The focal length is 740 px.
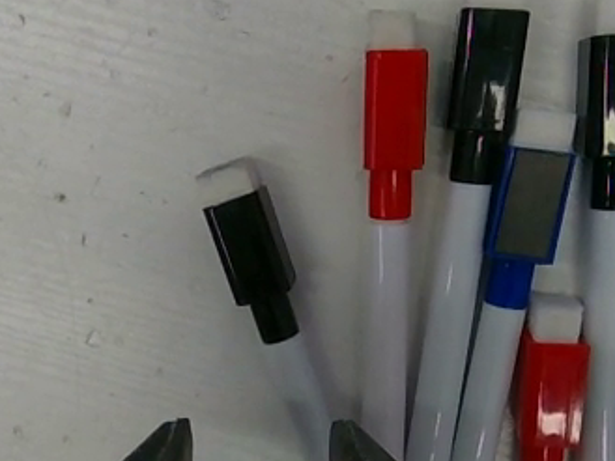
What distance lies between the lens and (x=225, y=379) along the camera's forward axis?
0.572 ft

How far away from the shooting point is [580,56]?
0.498 ft

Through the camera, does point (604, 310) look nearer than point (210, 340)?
Yes

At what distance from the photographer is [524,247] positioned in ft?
0.494

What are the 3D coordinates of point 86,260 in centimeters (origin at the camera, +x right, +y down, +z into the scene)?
(-5.3, 0.7, 17.4)

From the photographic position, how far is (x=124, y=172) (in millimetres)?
169

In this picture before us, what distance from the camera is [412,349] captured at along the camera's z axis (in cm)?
16.9

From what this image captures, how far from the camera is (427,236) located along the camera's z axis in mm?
164

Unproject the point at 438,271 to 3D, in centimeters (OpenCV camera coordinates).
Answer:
(2.8, 0.9, 15.9)

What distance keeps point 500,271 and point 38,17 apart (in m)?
0.115

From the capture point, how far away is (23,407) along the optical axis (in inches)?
7.16

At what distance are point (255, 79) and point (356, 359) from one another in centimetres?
6.7

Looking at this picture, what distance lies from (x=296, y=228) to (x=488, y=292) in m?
0.044

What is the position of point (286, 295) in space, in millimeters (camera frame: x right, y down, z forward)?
(-5, 15, 163)

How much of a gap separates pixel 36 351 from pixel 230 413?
5.2 centimetres

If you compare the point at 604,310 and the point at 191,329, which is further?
the point at 191,329

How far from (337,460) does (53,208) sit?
9.0cm

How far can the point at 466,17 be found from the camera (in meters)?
0.146

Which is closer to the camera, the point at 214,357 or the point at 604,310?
the point at 604,310

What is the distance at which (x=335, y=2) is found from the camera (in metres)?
0.159

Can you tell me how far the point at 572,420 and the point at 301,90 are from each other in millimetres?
91
